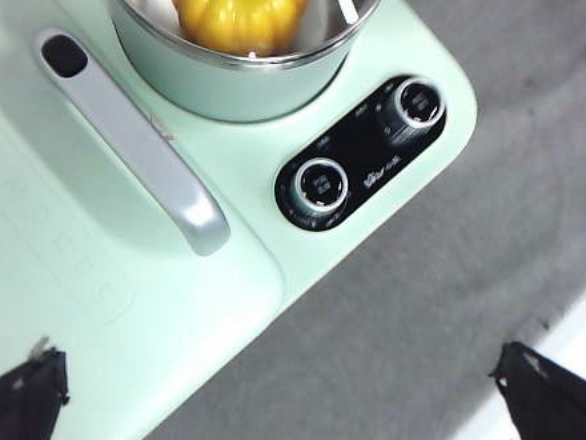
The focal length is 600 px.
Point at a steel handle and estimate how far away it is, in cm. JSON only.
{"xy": [75, 71], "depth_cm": 29.8}
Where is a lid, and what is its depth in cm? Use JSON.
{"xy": [184, 15], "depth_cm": 33.8}
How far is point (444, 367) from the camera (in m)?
0.428
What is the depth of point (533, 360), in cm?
10.8
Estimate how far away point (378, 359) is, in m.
0.422
